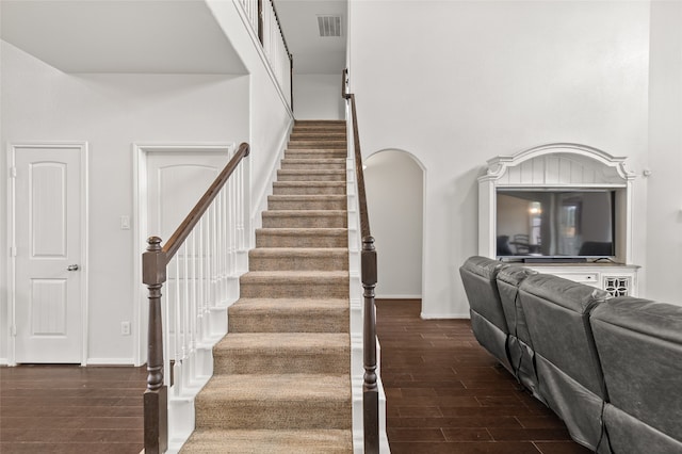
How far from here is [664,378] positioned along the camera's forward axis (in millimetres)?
1513

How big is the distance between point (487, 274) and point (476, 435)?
3.95ft

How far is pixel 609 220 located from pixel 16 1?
6.25 meters

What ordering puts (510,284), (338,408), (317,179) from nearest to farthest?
(338,408)
(510,284)
(317,179)

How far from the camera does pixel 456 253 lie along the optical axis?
5.43m

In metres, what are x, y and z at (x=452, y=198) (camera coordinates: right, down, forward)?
(1.51, -0.38, 5.45)

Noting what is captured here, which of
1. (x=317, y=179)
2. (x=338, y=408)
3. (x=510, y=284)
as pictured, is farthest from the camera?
(x=317, y=179)

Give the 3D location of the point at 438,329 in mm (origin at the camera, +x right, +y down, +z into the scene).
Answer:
(1157, 1220, 4777)

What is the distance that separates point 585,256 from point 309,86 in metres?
6.19

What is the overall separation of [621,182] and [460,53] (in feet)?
8.75

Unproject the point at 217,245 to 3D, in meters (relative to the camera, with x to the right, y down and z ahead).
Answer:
(-0.92, 0.14, 3.01)

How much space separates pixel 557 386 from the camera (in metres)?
2.34

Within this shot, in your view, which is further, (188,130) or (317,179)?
(317,179)

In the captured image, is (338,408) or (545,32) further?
(545,32)

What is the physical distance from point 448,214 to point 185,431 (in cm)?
418

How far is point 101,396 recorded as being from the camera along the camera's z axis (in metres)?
2.96

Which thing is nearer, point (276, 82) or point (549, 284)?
point (549, 284)

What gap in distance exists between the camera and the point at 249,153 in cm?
359

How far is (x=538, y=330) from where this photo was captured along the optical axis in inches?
95.5

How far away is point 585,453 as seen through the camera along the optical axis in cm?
224

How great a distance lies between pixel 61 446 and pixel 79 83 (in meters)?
2.87

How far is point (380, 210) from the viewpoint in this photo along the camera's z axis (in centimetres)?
670

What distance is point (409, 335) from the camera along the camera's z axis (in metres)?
4.55
